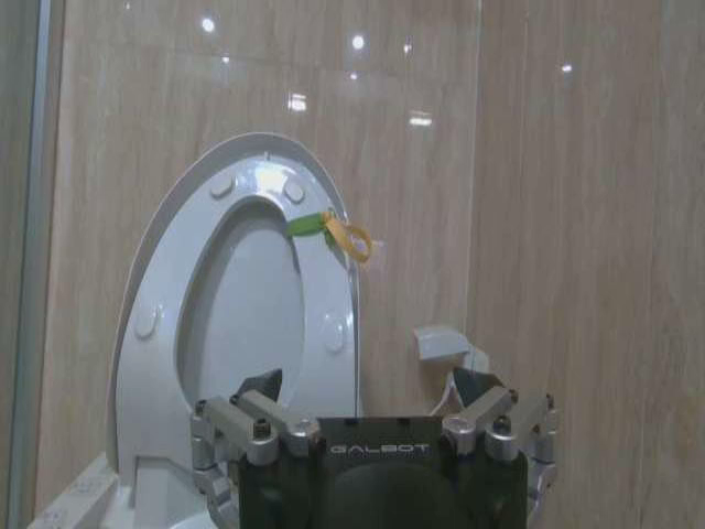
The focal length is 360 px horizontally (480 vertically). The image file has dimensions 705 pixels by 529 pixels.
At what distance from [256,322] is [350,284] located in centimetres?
17.8

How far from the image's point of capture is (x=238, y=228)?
63.9cm

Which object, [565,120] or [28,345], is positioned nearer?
[565,120]

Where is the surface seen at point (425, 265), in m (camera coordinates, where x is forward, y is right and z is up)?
(0.895, 0.177, 0.016)

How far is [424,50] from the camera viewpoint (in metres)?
0.932

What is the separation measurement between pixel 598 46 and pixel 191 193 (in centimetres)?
67.7

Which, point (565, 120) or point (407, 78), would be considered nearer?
point (565, 120)

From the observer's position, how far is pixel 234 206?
626 mm

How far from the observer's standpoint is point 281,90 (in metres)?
0.917

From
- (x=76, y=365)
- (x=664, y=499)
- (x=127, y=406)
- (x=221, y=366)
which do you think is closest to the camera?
(x=664, y=499)

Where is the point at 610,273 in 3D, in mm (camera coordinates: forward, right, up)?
(453, 328, 0)

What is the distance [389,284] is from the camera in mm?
889

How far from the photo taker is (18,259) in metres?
0.836

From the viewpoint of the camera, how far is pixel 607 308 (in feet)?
1.496

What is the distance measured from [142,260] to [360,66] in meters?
0.629

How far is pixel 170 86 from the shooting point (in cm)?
90.9

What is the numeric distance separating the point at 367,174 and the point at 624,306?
1.985ft

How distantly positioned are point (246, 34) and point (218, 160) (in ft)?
1.314

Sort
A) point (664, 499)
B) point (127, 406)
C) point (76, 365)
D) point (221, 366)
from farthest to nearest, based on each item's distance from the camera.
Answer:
point (76, 365) > point (221, 366) > point (127, 406) > point (664, 499)

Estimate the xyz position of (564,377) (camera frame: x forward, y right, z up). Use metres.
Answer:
(0.535, 0.316, -0.117)

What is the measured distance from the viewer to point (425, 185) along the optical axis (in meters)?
0.911

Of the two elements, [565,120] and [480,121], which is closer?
[565,120]

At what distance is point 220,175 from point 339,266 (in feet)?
0.840
